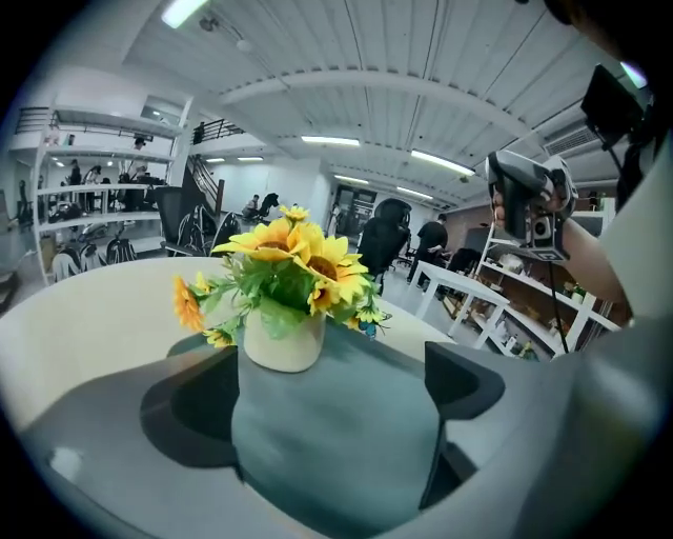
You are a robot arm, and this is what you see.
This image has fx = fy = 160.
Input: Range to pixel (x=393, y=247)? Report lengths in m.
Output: Looks like 1.00m.
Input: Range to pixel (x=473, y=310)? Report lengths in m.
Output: Looks like 2.05m.
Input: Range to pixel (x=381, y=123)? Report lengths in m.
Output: Looks like 2.20m.
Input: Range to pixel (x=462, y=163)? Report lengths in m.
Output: Looks like 2.41m.
